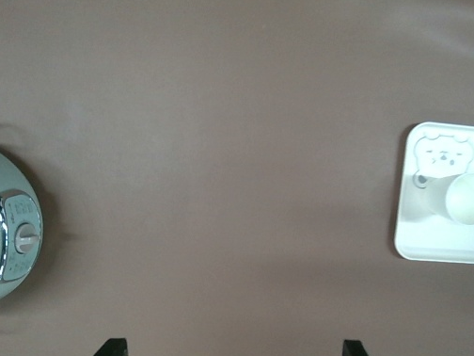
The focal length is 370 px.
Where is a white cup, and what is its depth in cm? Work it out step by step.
Pixel: (465, 198)
Endpoints: (460, 174), (460, 222)
Size in the image = 222 − 174 = 48 px
True size ≈ 7.1 cm
Depth = focal length × true size ÷ size in the image = 370 × 7.1 ÷ 48 = 54.7 cm
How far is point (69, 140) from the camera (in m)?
0.546
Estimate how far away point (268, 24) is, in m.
0.547
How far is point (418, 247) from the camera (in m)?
0.601
